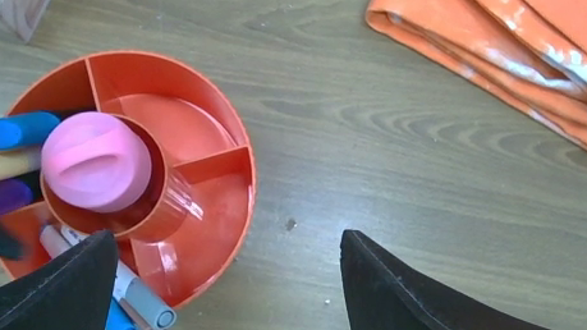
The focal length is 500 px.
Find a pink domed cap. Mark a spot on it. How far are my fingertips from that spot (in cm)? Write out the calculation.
Where the fingertips would meet: pixel (225, 243), depth: about 14.9 cm
Pink domed cap: pixel (96, 164), depth: about 20.6 cm
Ahead = object depth - fingertip depth = 20.6 - 14.9 = 5.7 cm
Right of the fingertips: about -5.6 cm
Down from the fingertips: about -2.5 cm
Distance = sqrt(ahead^2 + right^2 + down^2) = sqrt(5.7^2 + (-5.6)^2 + (-2.5)^2) = 8.4 cm
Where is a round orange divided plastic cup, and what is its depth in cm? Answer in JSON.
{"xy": [179, 237], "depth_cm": 32.7}
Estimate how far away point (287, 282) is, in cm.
35.4
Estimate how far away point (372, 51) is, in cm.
38.0
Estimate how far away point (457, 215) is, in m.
0.361
